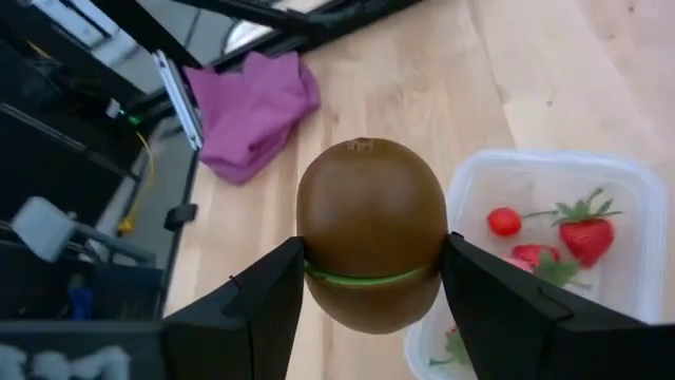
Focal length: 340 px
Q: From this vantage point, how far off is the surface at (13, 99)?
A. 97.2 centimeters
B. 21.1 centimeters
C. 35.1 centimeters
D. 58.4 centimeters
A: D
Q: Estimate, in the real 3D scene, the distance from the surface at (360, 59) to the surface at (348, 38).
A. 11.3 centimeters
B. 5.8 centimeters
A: B
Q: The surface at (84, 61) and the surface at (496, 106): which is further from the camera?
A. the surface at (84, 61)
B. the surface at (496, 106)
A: A
